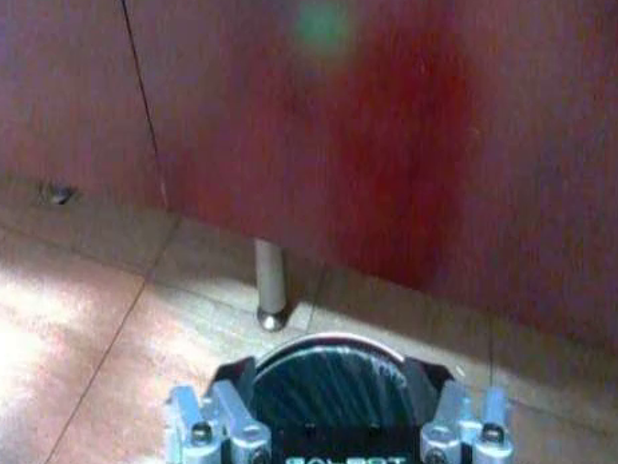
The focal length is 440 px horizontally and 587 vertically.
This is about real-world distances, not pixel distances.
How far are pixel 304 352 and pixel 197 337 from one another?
0.36 meters

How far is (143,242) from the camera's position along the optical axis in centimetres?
84.3

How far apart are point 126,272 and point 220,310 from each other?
193 millimetres

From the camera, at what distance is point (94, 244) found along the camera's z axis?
33.06 inches

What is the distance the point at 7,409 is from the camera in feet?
2.15

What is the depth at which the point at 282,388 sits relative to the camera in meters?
0.43

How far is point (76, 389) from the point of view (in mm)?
676

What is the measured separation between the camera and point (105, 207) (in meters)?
0.90

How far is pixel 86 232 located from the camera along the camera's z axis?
33.73 inches

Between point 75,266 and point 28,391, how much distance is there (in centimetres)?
19.3

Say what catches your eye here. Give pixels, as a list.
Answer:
- trash bin (319, 379)

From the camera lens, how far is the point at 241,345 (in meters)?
0.73

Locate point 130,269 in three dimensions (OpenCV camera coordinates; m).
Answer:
(-0.332, 0.052, 0.808)

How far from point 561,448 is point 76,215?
0.91m

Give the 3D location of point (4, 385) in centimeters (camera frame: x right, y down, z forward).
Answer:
(-47.6, 18.0, 67.7)
